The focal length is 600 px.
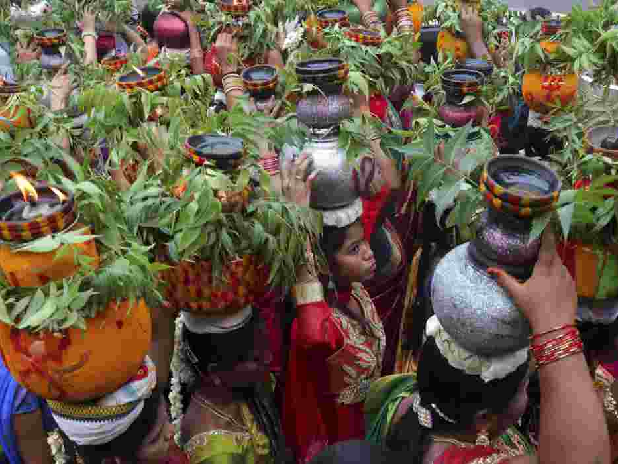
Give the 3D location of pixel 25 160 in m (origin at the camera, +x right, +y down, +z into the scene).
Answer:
(-1.20, -0.30, 2.58)

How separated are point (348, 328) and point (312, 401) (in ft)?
1.30

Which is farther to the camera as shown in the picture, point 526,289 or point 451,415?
point 451,415

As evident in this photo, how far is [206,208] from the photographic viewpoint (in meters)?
1.94

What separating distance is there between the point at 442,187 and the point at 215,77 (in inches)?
121

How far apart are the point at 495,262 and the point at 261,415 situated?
1277 millimetres

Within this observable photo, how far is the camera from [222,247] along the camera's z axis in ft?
6.53

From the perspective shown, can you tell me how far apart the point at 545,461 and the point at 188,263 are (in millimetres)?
1227

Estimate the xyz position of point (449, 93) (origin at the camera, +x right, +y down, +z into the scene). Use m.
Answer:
(0.85, -0.84, 3.64)

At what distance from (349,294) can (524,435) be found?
106 cm

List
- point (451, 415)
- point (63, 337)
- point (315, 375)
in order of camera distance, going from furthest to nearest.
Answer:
point (315, 375), point (451, 415), point (63, 337)

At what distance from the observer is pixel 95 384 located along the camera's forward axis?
5.43 feet

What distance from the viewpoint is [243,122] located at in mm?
2690

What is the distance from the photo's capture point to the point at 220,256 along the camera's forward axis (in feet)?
6.59

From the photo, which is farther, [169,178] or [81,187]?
[169,178]

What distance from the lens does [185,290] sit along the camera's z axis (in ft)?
6.76

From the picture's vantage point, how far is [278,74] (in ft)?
11.9

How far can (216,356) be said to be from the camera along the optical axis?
7.47 ft

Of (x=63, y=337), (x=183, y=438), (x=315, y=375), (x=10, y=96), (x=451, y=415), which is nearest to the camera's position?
(x=63, y=337)

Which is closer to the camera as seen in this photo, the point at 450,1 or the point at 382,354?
the point at 382,354

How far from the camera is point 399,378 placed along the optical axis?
2444mm

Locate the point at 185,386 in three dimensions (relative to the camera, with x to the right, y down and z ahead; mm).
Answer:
(-516, 641, 2521)

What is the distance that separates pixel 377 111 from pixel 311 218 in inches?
70.8
